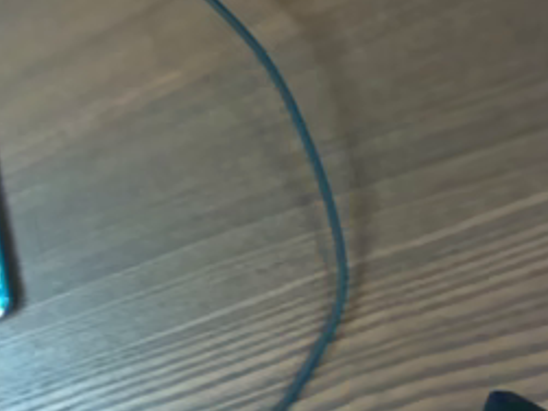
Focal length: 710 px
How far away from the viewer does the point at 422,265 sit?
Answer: 31.9 cm.
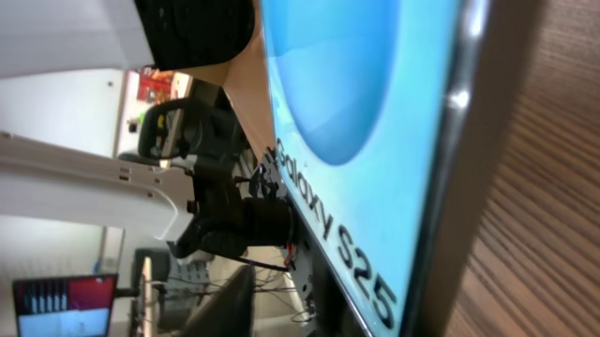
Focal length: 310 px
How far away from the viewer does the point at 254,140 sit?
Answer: 59.2 cm.
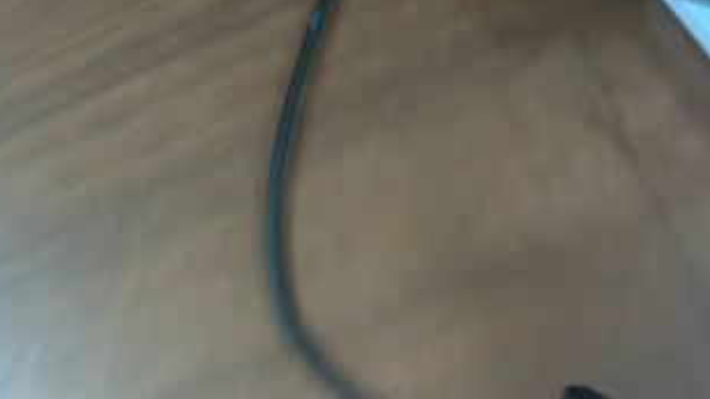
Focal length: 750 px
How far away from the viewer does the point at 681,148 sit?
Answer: 22.0 cm.
